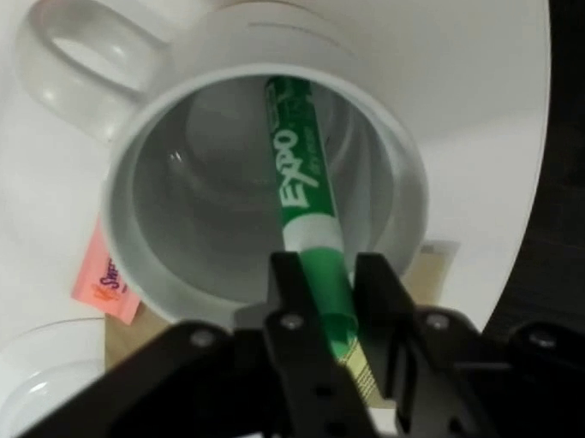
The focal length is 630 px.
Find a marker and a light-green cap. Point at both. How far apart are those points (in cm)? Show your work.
Marker: at (307, 190), depth ≈ 18.7 cm
Light-green cap: at (329, 281), depth ≈ 16.3 cm
Gap in the image plane ≈ 2.5 cm
Depth gap = 18.7 − 16.3 = 2.4 cm
Total distance = √(gap in the image plane² + depth gap²) = √(2.5² + 2.4²) = 3.5 cm
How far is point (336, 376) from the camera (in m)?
0.102
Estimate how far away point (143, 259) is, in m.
0.189
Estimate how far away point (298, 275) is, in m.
0.152
